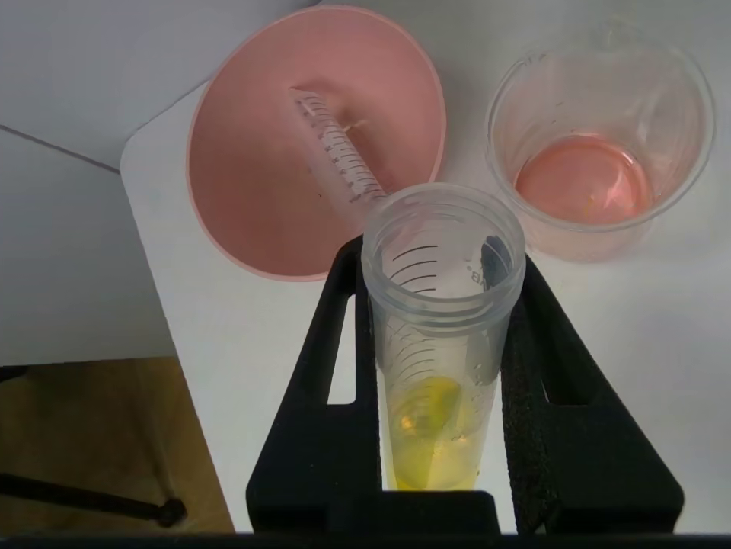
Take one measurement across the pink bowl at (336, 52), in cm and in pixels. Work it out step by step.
Physical span ≈ 14.9 cm
Opposite edges: (204, 230), (416, 42)
Span in the image = √((416 - 204)² + (230 - 42)²) = 283 px
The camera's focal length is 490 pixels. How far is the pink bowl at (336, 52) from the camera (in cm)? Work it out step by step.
Depth = focal length × physical span / span in the image = 490 × 14.9 / 283 = 25.8 cm
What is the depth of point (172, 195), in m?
0.379
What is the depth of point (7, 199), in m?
0.393
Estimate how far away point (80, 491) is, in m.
1.017
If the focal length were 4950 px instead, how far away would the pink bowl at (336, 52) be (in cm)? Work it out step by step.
Depth = focal length × physical span / span in the image = 4950 × 14.9 / 283 = 260.6 cm
